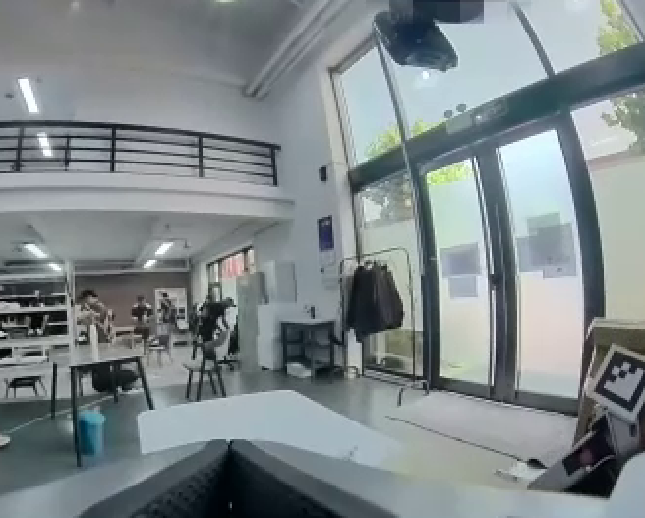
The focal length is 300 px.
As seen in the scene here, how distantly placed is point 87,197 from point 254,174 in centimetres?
252.1

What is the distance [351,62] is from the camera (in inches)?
161.52

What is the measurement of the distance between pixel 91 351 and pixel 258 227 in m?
3.833

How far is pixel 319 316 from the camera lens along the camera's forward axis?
420.6 cm

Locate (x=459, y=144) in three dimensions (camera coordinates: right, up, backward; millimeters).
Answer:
(1381, 1121, -2968)

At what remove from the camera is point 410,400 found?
9.351 ft

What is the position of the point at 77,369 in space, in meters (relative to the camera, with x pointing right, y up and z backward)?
(-1.625, -0.741, -1.462)

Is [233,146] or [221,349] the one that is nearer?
[221,349]

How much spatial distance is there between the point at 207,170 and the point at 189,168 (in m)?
0.282

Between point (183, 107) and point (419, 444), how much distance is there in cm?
505.5

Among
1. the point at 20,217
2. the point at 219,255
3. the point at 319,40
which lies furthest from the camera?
the point at 219,255

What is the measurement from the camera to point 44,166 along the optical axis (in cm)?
272.2

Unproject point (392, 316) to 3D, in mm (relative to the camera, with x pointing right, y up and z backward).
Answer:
(754, -591, -3226)

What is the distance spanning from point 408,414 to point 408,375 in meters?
1.047

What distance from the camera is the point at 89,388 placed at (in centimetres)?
291.2

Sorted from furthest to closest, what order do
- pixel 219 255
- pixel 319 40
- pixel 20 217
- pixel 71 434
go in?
pixel 219 255
pixel 319 40
pixel 20 217
pixel 71 434

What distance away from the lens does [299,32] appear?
3.726 metres

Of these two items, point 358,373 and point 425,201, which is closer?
point 425,201

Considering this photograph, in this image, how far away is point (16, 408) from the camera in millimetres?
1871

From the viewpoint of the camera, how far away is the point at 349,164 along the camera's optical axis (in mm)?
4171

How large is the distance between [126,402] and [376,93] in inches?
193.85

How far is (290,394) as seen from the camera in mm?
1079

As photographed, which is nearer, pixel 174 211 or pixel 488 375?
pixel 488 375
